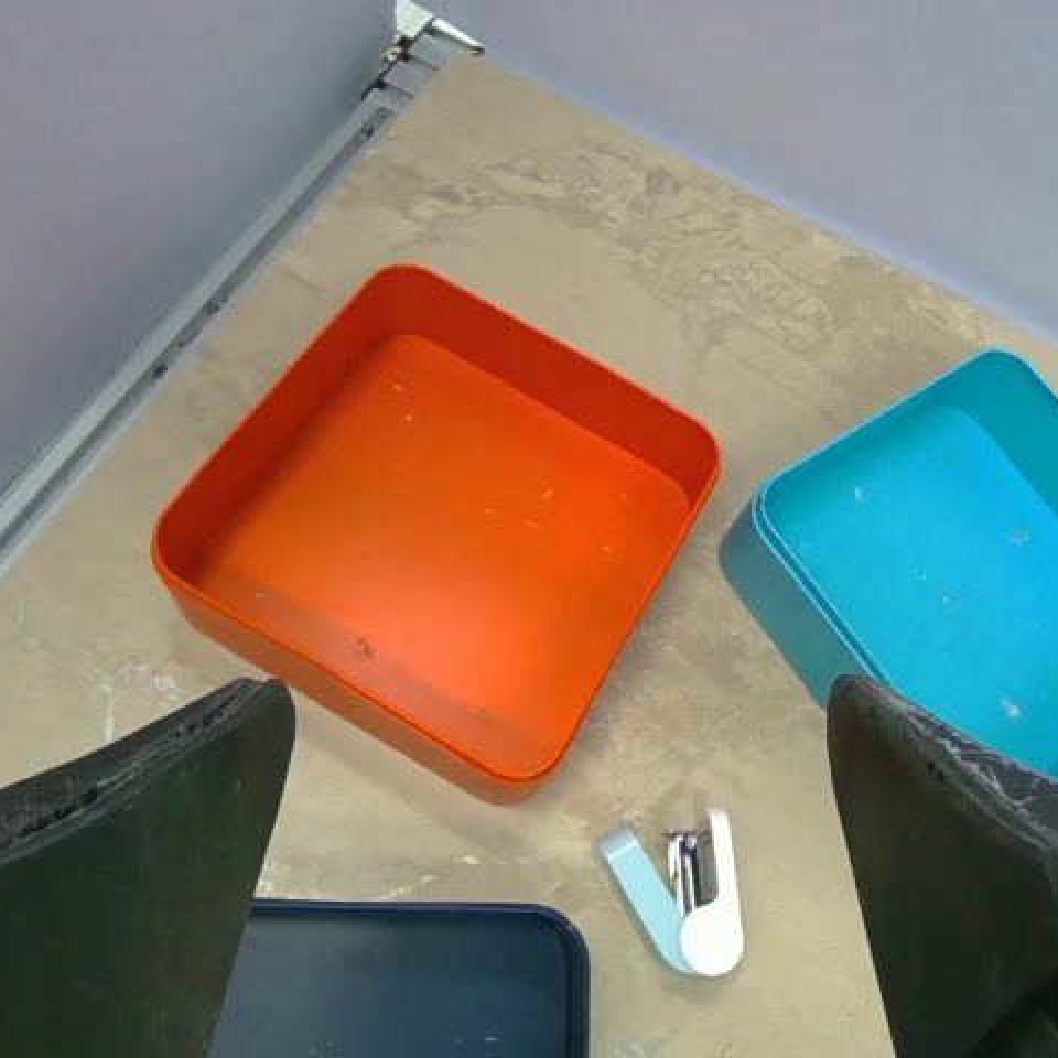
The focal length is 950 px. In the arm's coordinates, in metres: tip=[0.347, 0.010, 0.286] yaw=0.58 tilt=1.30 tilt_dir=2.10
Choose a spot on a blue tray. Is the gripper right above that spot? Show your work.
Blue tray: pixel (957, 560)
Where the gripper would land: (460, 891)
Error right in the image ≈ 0.246 m
Error up in the image ≈ 0.166 m
Image right, in the arm's axes = (cos(yaw), sin(yaw)) = (cos(0.58), sin(0.58)) = (0.836, 0.548)
Image up, in the arm's axes = (-sin(yaw), cos(yaw)) = (-0.548, 0.836)
Move = error right × image right + error up × image up = 0.246 × (0.836, 0.548) + 0.166 × (-0.548, 0.836) = (0.115, 0.274) m
Goal = tip + move = (0.347, 0.010) + (0.115, 0.274) = (0.462, 0.284) m
Length of the move = √(0.115² + 0.274²) = 0.297 m
Lined up (within 0.02 m)? 0.297 ≥ 0.02, so no
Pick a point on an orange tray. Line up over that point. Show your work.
Orange tray: pixel (424, 527)
Where the gripper would land: (460, 891)
Error right in the image ≈ -0.028 m
Error up in the image ≈ 0.160 m
Image right, in the arm's axes = (cos(yaw), sin(yaw)) = (cos(0.58), sin(0.58)) = (0.836, 0.548)
Image up, in the arm's axes = (-sin(yaw), cos(yaw)) = (-0.548, 0.836)
Move = error right × image right + error up × image up = -0.028 × (0.836, 0.548) + 0.160 × (-0.548, 0.836) = (-0.111, 0.118) m
Goal = tip + move = (0.347, 0.010) + (-0.111, 0.118) = (0.236, 0.128) m
Length of the move = √((-0.111)² + 0.118²) = 0.162 m
Lined up before moving (within 0.02 m)? 0.162 ≥ 0.02, so no
